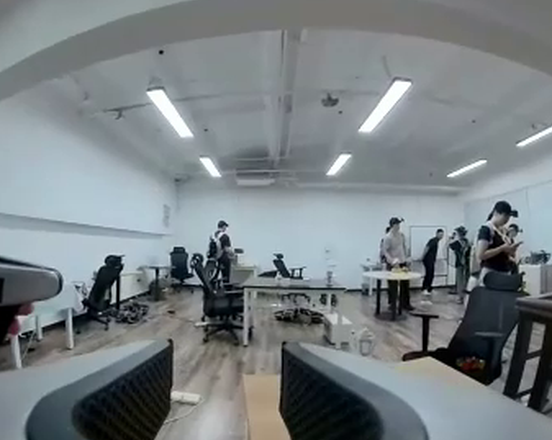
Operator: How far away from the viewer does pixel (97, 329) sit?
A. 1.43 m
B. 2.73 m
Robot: B
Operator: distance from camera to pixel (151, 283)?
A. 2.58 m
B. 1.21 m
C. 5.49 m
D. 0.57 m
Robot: C
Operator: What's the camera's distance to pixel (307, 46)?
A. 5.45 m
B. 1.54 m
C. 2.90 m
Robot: C
